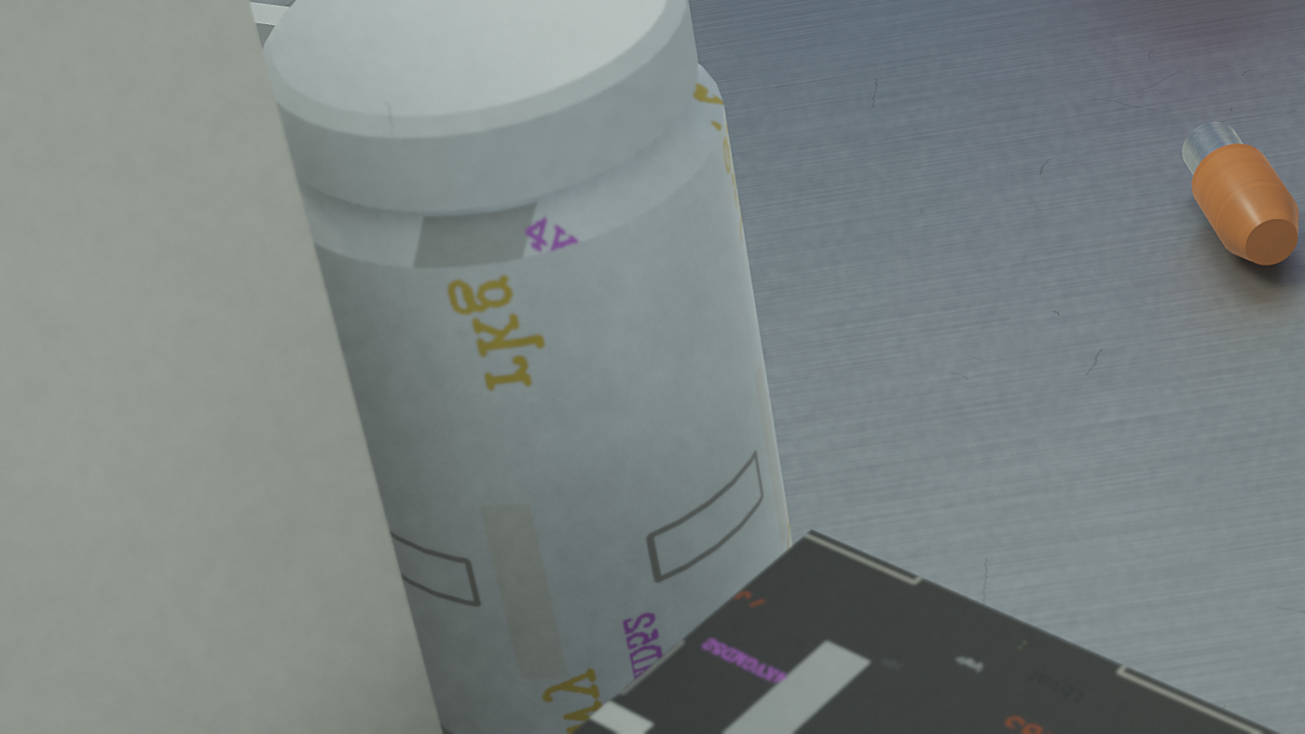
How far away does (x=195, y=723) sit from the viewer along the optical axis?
341 millimetres

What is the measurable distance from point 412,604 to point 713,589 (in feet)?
0.143

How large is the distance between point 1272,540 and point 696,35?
0.710ft

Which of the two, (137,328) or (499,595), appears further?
(499,595)

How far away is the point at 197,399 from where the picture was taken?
31.9cm

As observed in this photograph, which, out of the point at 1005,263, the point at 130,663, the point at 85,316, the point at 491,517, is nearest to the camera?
the point at 85,316

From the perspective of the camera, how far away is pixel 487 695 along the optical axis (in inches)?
15.76

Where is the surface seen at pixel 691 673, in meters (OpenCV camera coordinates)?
(0.005, 0.037, 0.331)

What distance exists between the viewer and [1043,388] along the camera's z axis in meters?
0.489

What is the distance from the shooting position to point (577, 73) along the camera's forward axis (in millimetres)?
350

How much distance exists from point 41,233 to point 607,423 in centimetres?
9.5

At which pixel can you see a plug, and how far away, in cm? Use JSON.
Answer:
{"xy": [1241, 195], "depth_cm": 50.4}

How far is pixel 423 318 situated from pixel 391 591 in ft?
0.123

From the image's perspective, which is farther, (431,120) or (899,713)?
(431,120)

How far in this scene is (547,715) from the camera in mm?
399

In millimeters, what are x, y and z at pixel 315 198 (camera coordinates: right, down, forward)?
(-45, -22, 367)

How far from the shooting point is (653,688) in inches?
13.00

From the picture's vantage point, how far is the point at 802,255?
1.757 ft
